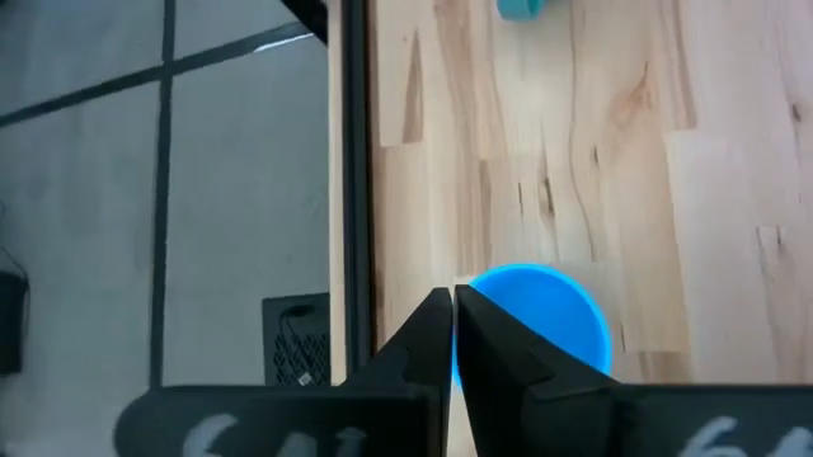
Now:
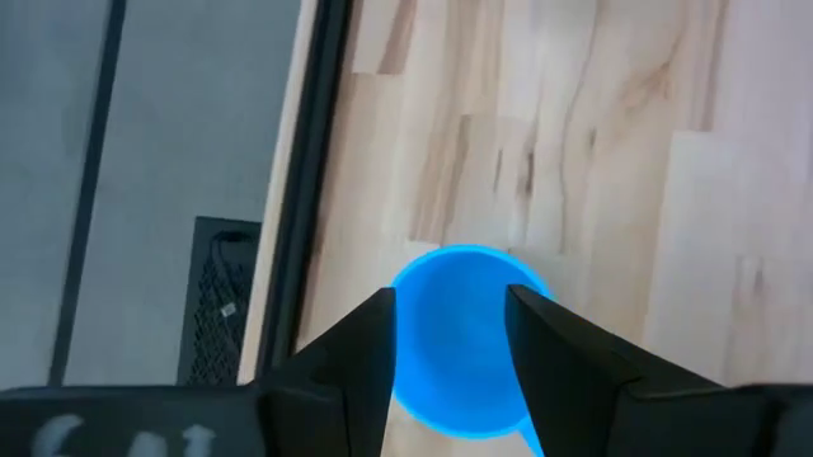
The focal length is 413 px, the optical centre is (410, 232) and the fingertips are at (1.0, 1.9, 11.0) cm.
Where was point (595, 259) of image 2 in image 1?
[625, 259]
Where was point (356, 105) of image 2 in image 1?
[389, 173]
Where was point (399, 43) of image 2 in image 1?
[414, 115]
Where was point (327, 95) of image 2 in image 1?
[363, 170]
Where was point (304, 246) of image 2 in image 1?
[370, 300]
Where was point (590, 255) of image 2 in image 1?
[620, 256]
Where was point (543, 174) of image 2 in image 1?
[560, 195]
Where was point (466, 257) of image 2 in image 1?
[512, 274]
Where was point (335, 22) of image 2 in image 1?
[359, 111]
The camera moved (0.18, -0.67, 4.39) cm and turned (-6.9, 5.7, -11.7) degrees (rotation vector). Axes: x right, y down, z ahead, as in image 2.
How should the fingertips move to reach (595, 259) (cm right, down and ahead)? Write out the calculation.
In image 1: (625, 259)
Lens distortion: small
Without the rotation = (625, 259) rotated by (6.9, -5.7, 11.7) degrees = (570, 246)
Disparity in x = 570 - 595 = -25 px
Pixels from centre = 570 - 410 = 160 px
Depth = (focal length * move right - pixels from centre * move ahead) / disparity = (413 * 0.18 - 160 * 4.39) / (-25) = (74.34 - 702.4) / (-25) = -628.06 / (-25) = 25.1 cm
Right of the camera = (x - centre x) * depth / focal length = (595 - 410) * 25.1 / 413 = 11.2 cm
Down from the camera = (y - centre y) * depth / focal length = (259 - 232) * 25.1 / 413 = 1.6 cm
From the fingertips = (right, down, depth) - fingertips = (11.2, 1.6, 25.1) - (1.0, 1.9, 11.0) = (10.2, -0.3, 14.1) cm
Between the fingers? no
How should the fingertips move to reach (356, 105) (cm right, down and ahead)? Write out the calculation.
In image 1: (389, 173)
Lens distortion: small
Without the rotation = (389, 173) rotated by (6.9, -5.7, 11.7) degrees = (365, 113)
Disparity in x = 365 - 356 = 9 px, too small to triangulate
Estimated depth: about 30.5 cm
Right of the camera = (x - centre x) * depth / focal length = (356 - 410) * 30.5 / 413 = -4.0 cm
Down from the camera = (y - centre y) * depth / focal length = (105 - 232) * 30.5 / 413 = -9.4 cm
From the fingertips = (right, down, depth) - fingertips = (-4.0, -9.4, 30.5) - (1.0, 1.9, 11.0) = (-5.0, -11.3, 19.5) cm
Between the fingers? no
